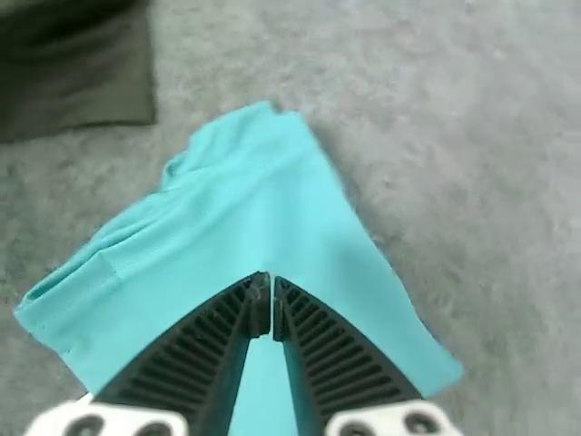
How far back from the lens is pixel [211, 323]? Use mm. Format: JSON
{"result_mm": 106}
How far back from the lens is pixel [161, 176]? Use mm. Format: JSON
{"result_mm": 201}
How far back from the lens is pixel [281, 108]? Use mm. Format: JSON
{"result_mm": 206}
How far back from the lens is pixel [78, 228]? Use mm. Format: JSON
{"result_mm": 199}
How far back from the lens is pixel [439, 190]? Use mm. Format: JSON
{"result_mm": 221}
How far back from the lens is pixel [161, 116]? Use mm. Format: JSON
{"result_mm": 199}
